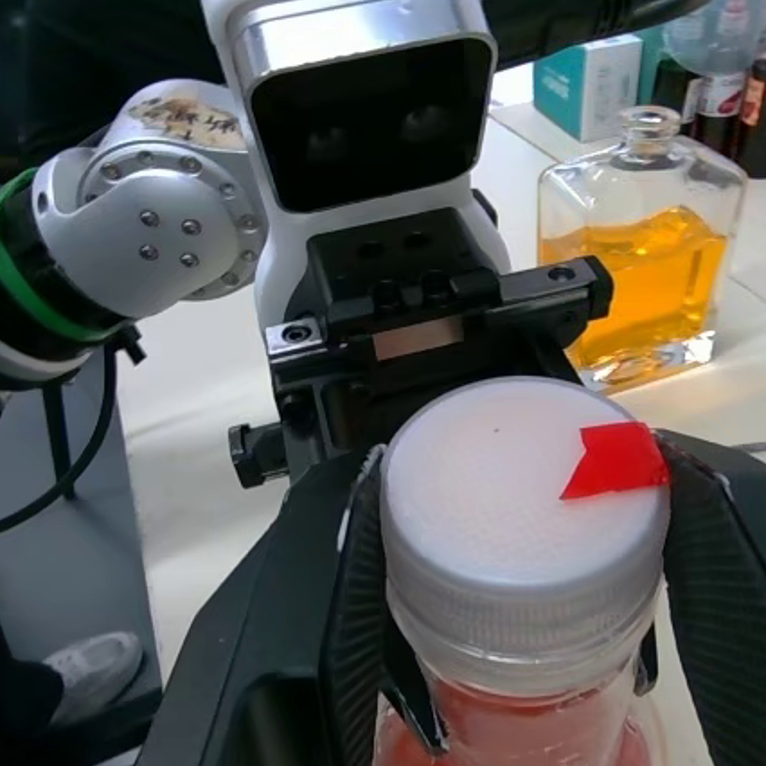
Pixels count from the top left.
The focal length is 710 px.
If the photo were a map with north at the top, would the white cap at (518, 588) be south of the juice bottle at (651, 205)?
yes
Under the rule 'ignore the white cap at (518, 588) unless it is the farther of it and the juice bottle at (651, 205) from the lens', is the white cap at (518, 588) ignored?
yes
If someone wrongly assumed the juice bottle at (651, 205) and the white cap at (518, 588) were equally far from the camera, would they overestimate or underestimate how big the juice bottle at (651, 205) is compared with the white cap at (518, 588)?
underestimate
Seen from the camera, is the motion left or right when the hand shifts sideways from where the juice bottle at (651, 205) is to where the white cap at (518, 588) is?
left
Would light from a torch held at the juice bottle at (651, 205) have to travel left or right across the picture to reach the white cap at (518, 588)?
left
